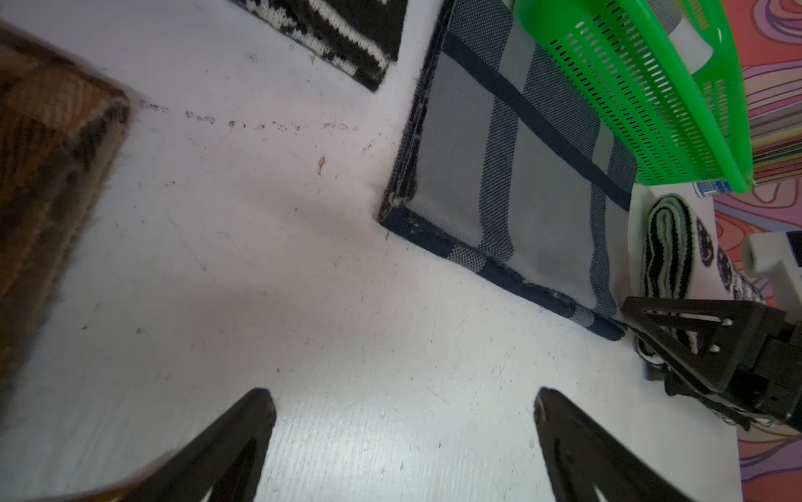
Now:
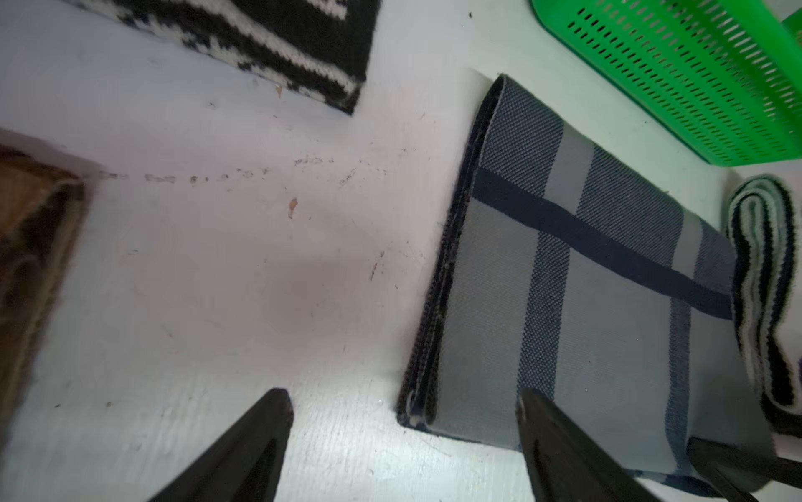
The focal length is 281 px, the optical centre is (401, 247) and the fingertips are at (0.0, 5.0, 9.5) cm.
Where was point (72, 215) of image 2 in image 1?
[114, 137]
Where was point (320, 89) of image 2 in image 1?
[357, 60]
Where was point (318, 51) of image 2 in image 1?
[363, 27]
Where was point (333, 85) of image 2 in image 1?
[370, 59]
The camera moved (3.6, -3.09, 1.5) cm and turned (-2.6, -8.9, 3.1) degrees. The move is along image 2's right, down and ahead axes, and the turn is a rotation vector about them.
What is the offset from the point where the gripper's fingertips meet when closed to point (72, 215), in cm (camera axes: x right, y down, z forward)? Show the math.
Match in image 1: (114, 137)
Lens distortion: small
Without the rotation = (114, 137) rotated by (2.6, 8.9, -3.1) degrees = (183, 150)
Parallax in x = 183 - 72 = 111 px
Pixels from centre = 183 - 401 = -218 px
Depth = (focal length * move right - pixels from centre * move ahead) / parallax = (281 * 3.6 - (-218) * 1.5) / 111 = (1011.6 - (-327)) / 111 = 1338.6 / 111 = 12.1 cm
Right of the camera = (x - centre x) * depth / focal length = (72 - 401) * 12.1 / 281 = -14.2 cm
Down from the camera = (y - centre y) * depth / focal length = (215 - 247) * 12.1 / 281 = -1.4 cm
Offset = (right, down, depth) - fingertips = (-14.2, -1.4, 12.1) - (0.0, 5.0, 9.5) = (-14.2, -6.4, 2.6) cm
Would closing now pinch that exact spot? no
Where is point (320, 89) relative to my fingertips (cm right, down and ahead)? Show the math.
Match in image 1: (357, 60)
Lens distortion: small
Without the rotation = (357, 60) rotated by (2.6, 8.9, -3.1) degrees = (390, 46)
Parallax in x = 390 - 320 = 70 px
Pixels from centre = 390 - 401 = -11 px
Depth = (focal length * move right - pixels from centre * move ahead) / parallax = (281 * 3.6 - (-11) * 1.5) / 70 = (1011.6 - (-16.5)) / 70 = 1028.1 / 70 = 14.7 cm
Right of the camera ≈ -4.3 cm
Down from the camera ≈ -7.7 cm
Offset = (right, down, depth) - fingertips = (-4.3, -7.7, 14.7) - (0.0, 5.0, 9.5) = (-4.3, -12.7, 5.2) cm
Would closing now pinch that exact spot? no
